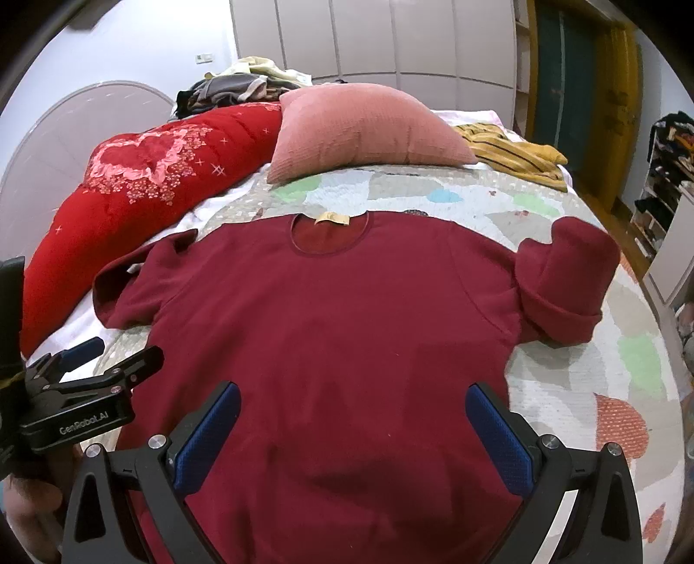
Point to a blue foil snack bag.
Not in view
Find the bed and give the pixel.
[564, 208]
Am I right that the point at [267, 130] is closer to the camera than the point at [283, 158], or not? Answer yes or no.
No
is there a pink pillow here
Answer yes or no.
Yes
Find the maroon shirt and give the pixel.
[329, 329]
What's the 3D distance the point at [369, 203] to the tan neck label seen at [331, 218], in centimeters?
8.1 cm
